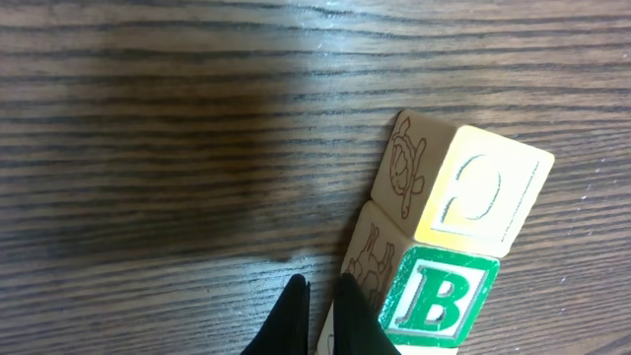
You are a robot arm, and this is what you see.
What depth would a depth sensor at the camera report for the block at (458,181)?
About 0.075 metres.

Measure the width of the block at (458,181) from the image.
About 0.040 metres.

